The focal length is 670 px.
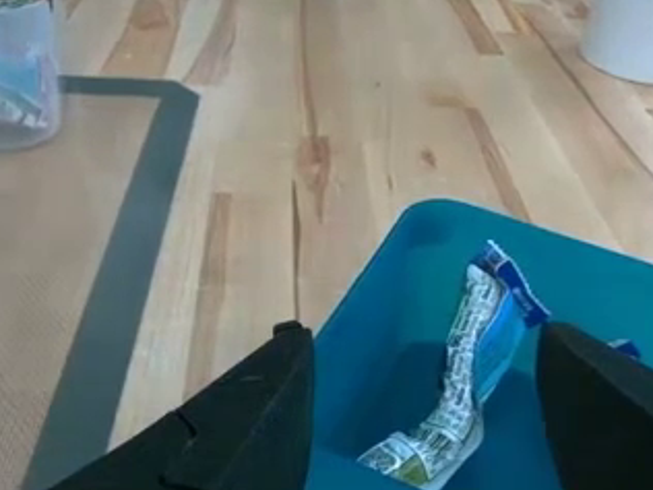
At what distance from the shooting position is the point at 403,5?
624 mm

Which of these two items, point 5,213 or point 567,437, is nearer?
point 567,437

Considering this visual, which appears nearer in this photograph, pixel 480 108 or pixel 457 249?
pixel 457 249

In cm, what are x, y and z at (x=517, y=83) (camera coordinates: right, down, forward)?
(14.7, -12.4, 50.6)

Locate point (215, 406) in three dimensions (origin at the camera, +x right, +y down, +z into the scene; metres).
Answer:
(-0.012, 0.018, 0.077)

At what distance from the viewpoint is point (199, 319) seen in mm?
297

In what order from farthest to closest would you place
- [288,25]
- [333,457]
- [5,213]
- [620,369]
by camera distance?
[288,25], [5,213], [333,457], [620,369]

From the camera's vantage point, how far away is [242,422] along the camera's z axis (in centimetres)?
7.3

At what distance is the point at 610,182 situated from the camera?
1.328 ft

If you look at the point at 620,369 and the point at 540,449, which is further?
the point at 540,449

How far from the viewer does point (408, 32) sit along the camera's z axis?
573mm

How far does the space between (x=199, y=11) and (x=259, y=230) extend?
0.307 metres

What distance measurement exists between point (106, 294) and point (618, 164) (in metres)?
0.319

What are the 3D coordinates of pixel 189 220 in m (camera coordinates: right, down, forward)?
(-0.069, -0.013, 0.351)

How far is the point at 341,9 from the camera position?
602 millimetres

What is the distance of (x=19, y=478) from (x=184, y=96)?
28.4 centimetres

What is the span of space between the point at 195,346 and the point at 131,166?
0.145 metres

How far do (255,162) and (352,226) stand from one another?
0.079 meters

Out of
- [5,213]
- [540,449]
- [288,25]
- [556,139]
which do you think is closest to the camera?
[540,449]

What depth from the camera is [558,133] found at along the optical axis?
0.451 metres

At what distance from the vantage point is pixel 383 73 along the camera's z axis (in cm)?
50.6

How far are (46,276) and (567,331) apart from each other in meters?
0.268

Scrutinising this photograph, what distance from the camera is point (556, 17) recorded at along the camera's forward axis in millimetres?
629
